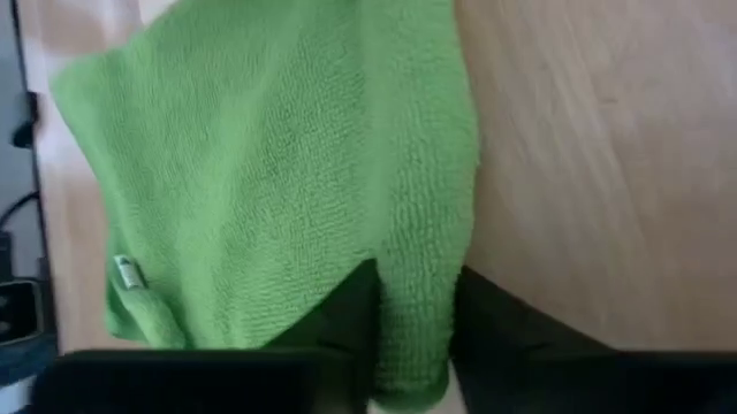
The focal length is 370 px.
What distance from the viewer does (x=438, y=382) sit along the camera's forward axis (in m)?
0.09

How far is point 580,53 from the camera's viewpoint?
3.60 inches

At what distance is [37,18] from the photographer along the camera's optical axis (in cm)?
29.5

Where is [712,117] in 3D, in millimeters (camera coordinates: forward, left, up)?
(79, -73, 20)

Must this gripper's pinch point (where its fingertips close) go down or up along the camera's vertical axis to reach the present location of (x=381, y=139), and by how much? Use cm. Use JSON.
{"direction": "up", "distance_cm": 3.8}

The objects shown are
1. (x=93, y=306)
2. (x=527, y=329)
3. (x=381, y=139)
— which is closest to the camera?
(x=527, y=329)

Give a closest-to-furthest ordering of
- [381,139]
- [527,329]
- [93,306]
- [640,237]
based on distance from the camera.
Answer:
[527,329] → [640,237] → [381,139] → [93,306]

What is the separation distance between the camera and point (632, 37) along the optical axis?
8.6 centimetres

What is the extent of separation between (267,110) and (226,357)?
11.6 cm

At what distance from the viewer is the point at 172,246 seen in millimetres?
180

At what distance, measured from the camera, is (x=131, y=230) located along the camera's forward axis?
0.19 metres

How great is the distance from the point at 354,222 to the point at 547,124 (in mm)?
61

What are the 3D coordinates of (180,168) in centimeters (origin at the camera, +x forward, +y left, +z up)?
(17.5, 8.9, 1.9)

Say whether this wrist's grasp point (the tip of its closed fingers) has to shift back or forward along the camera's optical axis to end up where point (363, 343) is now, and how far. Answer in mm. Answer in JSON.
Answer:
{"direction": "back", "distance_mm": 40}

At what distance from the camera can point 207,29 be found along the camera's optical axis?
0.515 feet

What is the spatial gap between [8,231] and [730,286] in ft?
1.35

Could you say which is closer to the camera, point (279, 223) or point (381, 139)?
point (381, 139)

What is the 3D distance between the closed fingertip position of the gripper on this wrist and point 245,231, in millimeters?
69

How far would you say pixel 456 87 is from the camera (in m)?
0.10

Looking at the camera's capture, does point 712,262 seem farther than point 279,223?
No

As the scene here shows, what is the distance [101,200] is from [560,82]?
26.4 centimetres

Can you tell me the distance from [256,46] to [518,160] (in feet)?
0.35

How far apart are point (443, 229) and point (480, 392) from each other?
36 mm

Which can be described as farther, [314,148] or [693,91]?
[314,148]

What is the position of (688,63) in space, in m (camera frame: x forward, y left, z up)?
(0.080, -0.070, 0.032)

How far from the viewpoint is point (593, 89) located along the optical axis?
9.0 centimetres

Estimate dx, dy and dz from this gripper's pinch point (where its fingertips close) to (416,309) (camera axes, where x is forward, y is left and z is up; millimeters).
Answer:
(-21, -1, -5)
